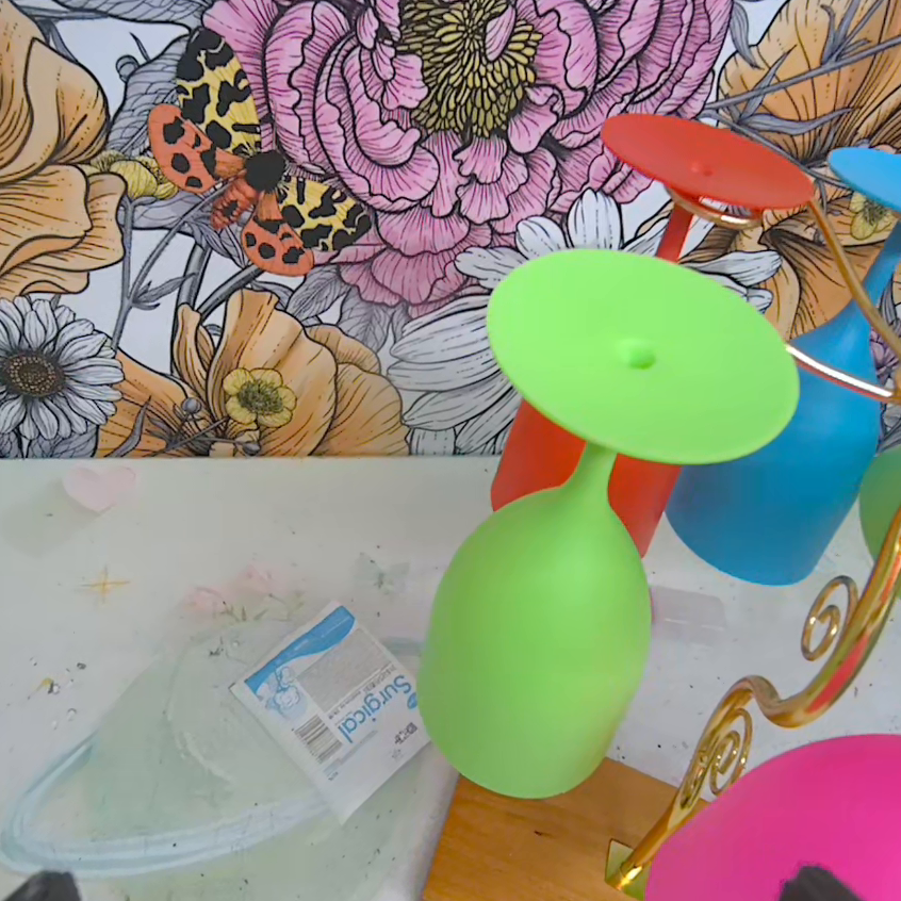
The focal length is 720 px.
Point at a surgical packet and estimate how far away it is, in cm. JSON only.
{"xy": [333, 710], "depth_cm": 46.1}
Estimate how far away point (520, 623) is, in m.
0.225
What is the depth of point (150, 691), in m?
0.456
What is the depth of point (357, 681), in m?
0.477
